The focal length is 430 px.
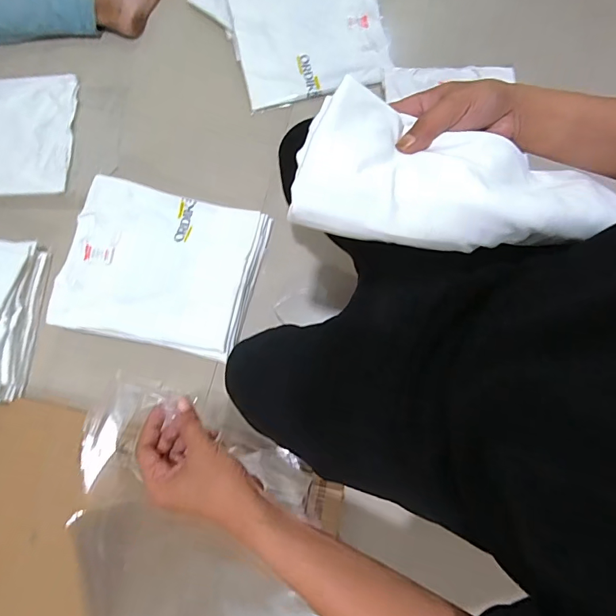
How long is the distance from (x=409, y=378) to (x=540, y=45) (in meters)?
1.336

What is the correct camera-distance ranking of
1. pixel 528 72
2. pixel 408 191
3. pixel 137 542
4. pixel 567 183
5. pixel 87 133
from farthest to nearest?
pixel 528 72
pixel 87 133
pixel 137 542
pixel 567 183
pixel 408 191

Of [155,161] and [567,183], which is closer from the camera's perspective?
[567,183]

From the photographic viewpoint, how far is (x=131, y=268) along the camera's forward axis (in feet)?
2.559

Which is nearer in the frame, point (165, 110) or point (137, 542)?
point (137, 542)

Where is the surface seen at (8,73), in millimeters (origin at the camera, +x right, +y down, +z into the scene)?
(-656, -517, 894)

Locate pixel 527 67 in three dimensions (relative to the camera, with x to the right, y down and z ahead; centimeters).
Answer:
(73.3, -80.5, 132.0)

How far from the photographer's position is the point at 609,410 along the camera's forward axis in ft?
1.505

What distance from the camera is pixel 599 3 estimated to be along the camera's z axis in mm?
1169

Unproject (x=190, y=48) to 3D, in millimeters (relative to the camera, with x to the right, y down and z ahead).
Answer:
(-261, -576, 884)

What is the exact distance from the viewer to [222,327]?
0.786 metres

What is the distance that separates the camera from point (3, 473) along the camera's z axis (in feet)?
2.629

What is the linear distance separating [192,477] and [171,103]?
30.58 inches

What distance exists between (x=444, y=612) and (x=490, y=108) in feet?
1.458

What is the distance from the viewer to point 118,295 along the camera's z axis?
0.771 metres

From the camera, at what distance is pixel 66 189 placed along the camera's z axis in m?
0.878

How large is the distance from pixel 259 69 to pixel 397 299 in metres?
0.647

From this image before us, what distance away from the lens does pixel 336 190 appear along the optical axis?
1.135ft

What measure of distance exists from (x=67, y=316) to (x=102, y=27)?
637mm

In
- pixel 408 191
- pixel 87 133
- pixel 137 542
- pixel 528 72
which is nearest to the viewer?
pixel 408 191

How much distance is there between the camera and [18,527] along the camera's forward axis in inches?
31.93

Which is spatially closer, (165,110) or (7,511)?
(7,511)

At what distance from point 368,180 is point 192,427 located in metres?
0.306
